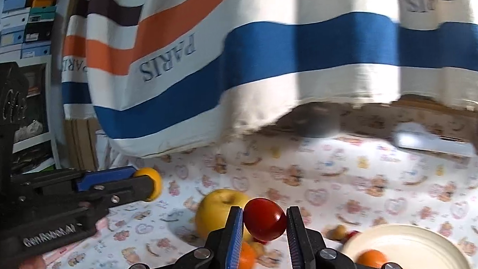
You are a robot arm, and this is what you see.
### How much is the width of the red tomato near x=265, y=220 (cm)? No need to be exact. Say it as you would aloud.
two centimetres

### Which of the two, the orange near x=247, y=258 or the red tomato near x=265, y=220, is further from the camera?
the orange

